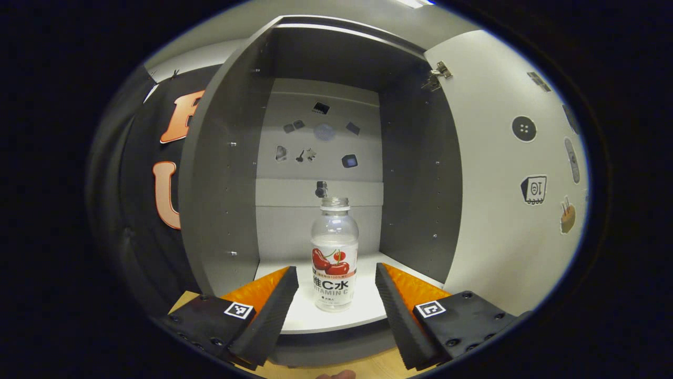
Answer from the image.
> For this image, determine the depth of the spot at pixel (x=217, y=183). Report lengths in cm. Round it. Leave out the unit.
16
> The spot at pixel (x=374, y=222) and the spot at pixel (x=284, y=253): distance? Report lengths in cm. Round it. Leave out the unit.
28
> What's the front-to-back distance from the spot at pixel (x=211, y=288) to the spot at pixel (x=291, y=73), relative to the camera? Report lengths in cm. Round it. Leave out the unit.
28
